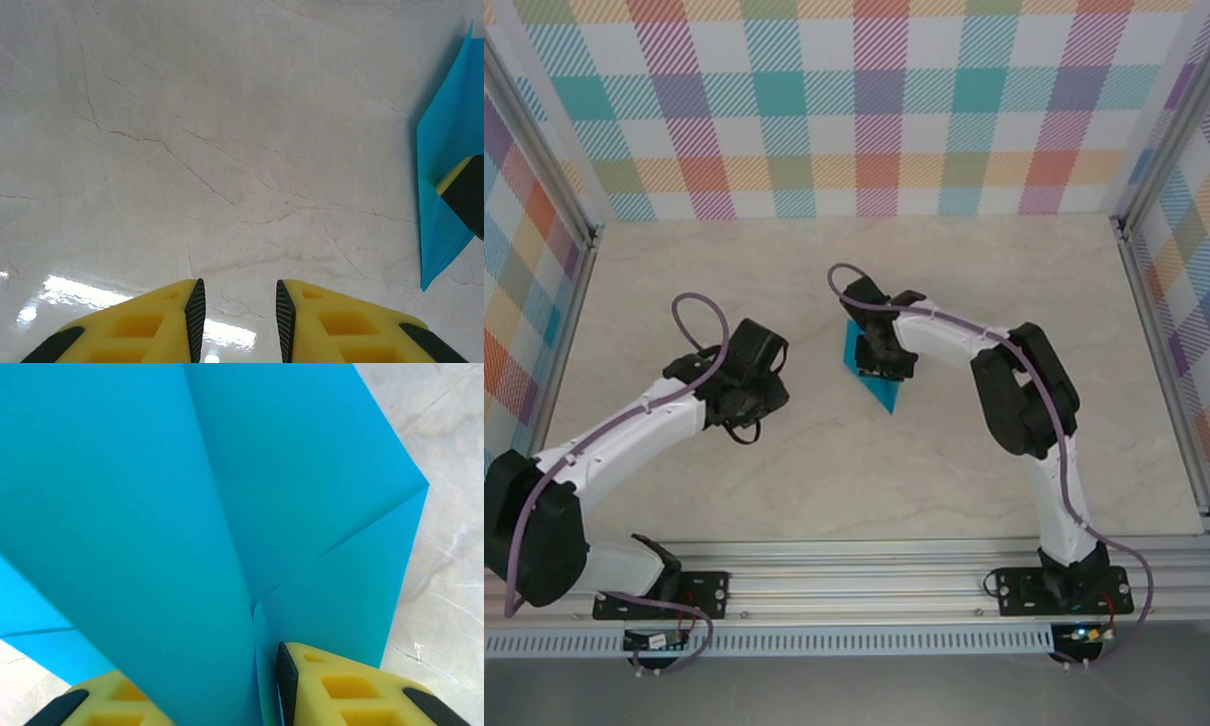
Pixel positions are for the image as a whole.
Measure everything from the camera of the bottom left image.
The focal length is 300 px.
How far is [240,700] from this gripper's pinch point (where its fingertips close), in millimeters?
24

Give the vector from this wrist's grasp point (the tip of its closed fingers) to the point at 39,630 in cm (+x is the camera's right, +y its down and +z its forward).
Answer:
(-6.6, -0.8, 0.2)

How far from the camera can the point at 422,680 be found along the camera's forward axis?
0.090 meters

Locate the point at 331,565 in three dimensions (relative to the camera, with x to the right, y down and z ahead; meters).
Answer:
(0.025, 0.005, 0.081)

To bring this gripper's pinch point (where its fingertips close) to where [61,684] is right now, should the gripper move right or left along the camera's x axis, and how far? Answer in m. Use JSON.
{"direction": "left", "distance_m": 0.065}

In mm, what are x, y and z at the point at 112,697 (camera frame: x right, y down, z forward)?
(-26, 32, 61)

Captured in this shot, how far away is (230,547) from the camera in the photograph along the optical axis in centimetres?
7.9

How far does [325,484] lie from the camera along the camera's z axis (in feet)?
0.251

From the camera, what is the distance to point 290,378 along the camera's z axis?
7.0cm

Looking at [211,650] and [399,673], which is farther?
[399,673]

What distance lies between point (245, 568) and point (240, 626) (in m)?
0.016

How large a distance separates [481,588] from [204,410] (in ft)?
0.292

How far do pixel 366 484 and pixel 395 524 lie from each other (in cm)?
1.3

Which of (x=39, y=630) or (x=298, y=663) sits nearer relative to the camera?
(x=298, y=663)

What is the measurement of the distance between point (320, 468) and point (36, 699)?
0.125m

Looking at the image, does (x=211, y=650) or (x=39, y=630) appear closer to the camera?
(x=211, y=650)

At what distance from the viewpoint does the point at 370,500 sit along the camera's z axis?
0.076 m

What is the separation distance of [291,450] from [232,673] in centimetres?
5.6

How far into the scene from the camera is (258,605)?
0.084 m

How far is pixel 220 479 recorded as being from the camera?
0.077 metres

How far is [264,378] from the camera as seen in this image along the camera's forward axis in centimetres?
7.1

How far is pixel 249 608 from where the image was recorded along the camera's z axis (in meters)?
0.082

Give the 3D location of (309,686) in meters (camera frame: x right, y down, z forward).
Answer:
(0.015, 0.030, 0.063)
